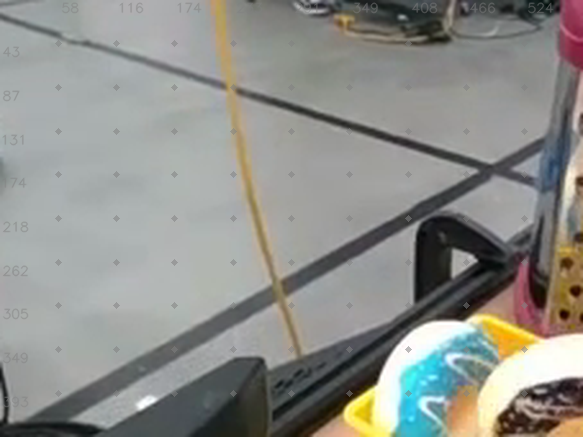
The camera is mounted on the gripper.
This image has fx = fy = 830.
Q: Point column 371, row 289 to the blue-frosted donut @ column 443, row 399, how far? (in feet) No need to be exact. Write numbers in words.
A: six feet
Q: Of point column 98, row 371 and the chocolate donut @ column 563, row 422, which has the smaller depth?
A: the chocolate donut @ column 563, row 422
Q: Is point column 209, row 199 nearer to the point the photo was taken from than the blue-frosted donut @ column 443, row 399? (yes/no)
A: no
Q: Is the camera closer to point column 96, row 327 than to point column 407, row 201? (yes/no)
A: yes
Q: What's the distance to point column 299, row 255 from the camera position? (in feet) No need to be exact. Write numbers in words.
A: eight feet
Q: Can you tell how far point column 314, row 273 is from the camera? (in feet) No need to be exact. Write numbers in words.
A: seven feet
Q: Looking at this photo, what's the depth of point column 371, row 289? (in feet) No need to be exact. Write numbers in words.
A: seven feet
